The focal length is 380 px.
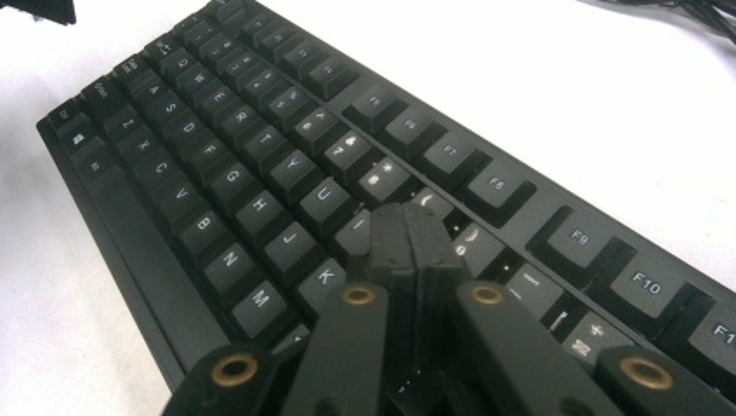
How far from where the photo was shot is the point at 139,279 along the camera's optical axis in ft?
0.426

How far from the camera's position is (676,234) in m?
0.123

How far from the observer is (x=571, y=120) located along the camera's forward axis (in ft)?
0.499

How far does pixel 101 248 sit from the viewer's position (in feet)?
0.470

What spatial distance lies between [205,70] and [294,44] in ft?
0.143

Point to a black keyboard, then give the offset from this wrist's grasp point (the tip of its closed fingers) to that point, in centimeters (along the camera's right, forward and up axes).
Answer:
(216, 163), offset (-6.8, 3.4, 2.4)

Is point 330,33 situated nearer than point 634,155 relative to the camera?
No

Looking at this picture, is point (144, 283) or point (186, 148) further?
point (186, 148)

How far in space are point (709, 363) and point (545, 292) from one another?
36mm

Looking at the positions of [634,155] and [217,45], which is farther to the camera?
[217,45]

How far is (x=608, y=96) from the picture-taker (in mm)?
155

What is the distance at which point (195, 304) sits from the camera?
0.120 meters

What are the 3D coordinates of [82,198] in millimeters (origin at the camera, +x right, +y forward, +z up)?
(-120, 158, 4)

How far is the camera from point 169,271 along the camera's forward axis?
0.128m

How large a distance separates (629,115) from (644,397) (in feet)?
0.447

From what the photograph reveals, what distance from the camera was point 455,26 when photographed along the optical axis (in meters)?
0.193

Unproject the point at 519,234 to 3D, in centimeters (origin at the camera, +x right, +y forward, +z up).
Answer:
(4.5, 11.2, -0.8)

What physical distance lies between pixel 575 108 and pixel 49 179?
249 millimetres
